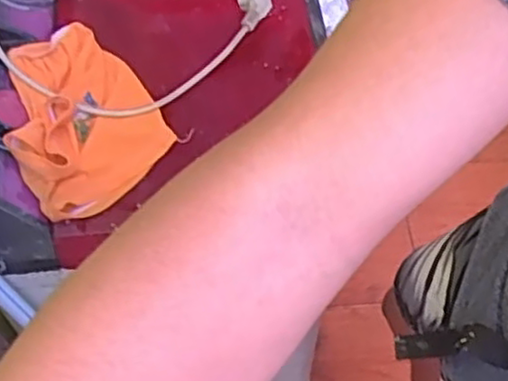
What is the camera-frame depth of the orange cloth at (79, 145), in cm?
73.7
